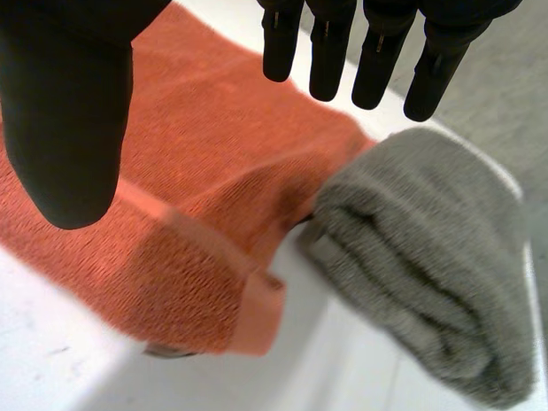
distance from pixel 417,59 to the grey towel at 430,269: 45.2 cm
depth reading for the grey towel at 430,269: 20.9 cm
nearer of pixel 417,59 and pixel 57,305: pixel 57,305
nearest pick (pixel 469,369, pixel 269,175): pixel 469,369
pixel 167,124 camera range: 29.5 cm
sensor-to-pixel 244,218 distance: 25.1 cm
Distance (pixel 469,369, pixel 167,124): 28.3 cm
